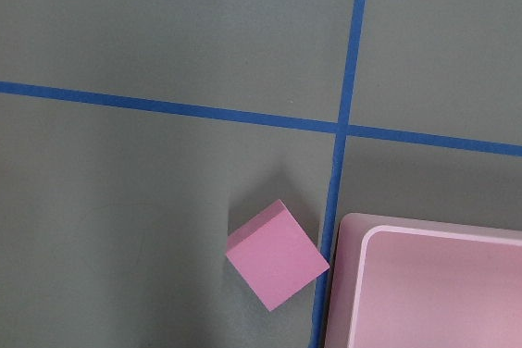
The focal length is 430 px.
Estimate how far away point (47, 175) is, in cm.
39.0
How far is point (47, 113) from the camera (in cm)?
38.7
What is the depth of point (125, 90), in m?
0.39
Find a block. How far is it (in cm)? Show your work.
Pixel: (271, 252)
Edges: (248, 221), (299, 290)
Size in the image = sqrt((299 - 248)**2 + (290 - 221)**2) = 86 px
Physical size ~ 7.2 cm
Depth = focal length * physical size / size in the image = 430 * 7.2 / 86 = 36.0 cm
